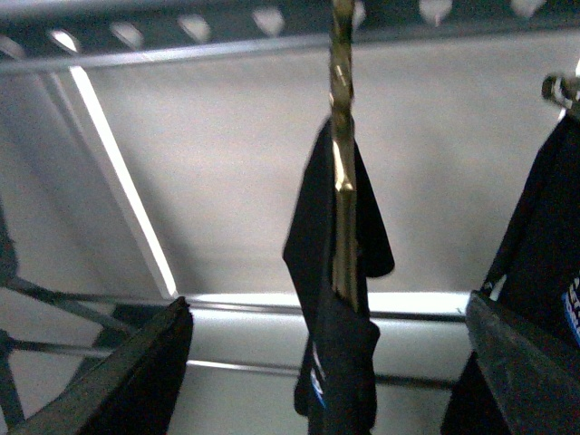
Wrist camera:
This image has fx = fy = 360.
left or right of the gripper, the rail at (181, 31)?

left

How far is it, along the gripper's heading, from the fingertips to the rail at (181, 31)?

23.2 centimetres

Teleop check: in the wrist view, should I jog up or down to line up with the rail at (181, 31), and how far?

up by 5.9 centimetres

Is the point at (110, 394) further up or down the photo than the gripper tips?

down

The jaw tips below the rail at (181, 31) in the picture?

yes

